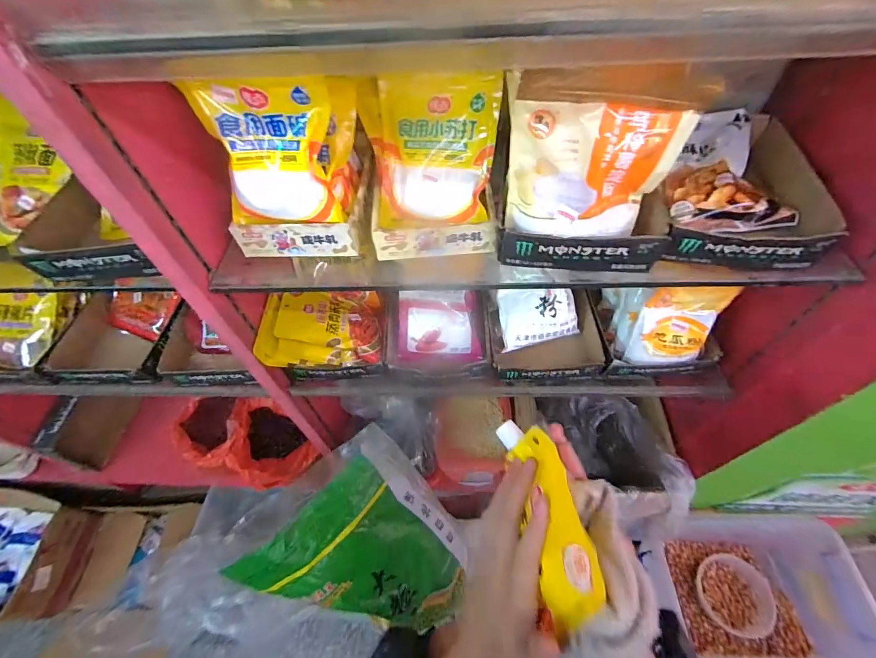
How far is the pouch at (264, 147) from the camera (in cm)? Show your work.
Edge pixels: (176, 87), (354, 87)
Actual size ≈ 19.0 cm
Size in pixels = 354 - 176 = 178 px
Focal length ≈ 390 px
Distance from the camera = focal length * actual size / size in pixels = 390 * 19.0 / 178 = 41.6 cm
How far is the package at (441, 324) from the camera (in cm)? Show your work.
Edge pixels: (397, 328), (483, 328)
Actual size ≈ 15.5 cm
Size in pixels = 483 - 397 = 86 px
Distance from the camera = focal length * actual size / size in pixels = 390 * 15.5 / 86 = 70.3 cm
